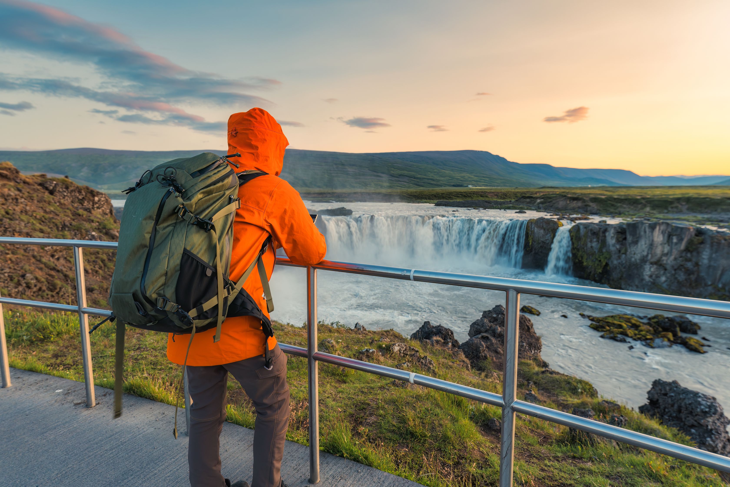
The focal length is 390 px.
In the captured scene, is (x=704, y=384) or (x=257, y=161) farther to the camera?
(x=704, y=384)

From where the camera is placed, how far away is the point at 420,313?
1753 cm

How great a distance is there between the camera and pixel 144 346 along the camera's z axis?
6.49 m

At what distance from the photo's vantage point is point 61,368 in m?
4.81

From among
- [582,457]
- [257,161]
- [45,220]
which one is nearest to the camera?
[257,161]

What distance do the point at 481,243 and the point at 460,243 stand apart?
1.85 m

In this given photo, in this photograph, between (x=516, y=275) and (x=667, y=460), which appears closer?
(x=667, y=460)

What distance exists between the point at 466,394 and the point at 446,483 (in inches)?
41.2

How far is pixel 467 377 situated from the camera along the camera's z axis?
699 cm

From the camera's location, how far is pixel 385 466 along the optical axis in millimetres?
2258

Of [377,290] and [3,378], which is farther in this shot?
[377,290]

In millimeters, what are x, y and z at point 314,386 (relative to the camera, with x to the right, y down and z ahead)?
(-274, 780, 2115)

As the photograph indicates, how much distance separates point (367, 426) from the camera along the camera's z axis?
3695mm

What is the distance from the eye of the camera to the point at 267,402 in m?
1.69

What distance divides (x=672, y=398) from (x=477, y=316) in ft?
30.8

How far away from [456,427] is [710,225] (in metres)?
47.0

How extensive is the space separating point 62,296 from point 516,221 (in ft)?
88.6

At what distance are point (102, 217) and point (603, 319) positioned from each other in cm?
2340

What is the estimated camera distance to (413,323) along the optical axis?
51.7 feet

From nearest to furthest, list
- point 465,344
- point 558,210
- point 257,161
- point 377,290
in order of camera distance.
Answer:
1. point 257,161
2. point 465,344
3. point 377,290
4. point 558,210

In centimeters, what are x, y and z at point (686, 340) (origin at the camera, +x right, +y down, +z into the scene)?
(1260, 380, 1520)

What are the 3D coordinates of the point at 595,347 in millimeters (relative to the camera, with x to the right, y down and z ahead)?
(8336, 3777, 14055)

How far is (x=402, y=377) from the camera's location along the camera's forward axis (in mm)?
1807
